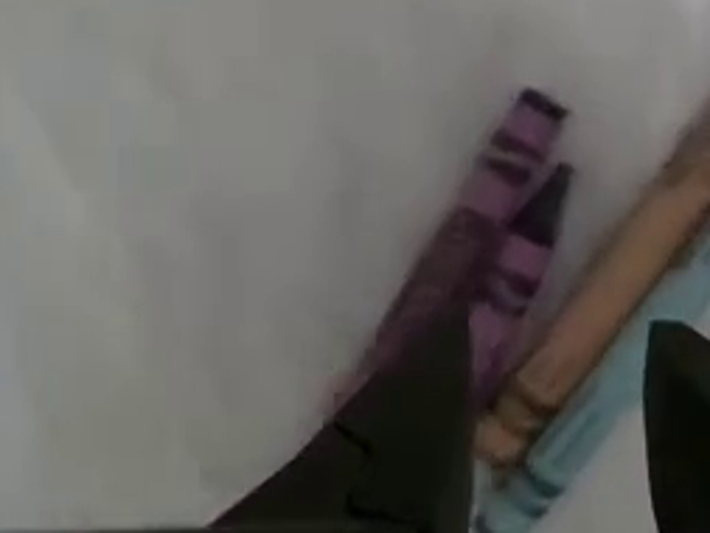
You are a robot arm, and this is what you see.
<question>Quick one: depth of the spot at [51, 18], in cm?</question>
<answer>It's 13.6 cm away.</answer>
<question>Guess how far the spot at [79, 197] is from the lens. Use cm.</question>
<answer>Looks like 14.0 cm.</answer>
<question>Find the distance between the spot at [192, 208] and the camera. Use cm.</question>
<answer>I'd estimate 13.8 cm.</answer>
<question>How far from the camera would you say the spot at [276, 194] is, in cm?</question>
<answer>Depth: 13.5 cm.</answer>
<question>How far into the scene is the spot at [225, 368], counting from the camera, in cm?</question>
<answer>Around 14.1 cm.</answer>
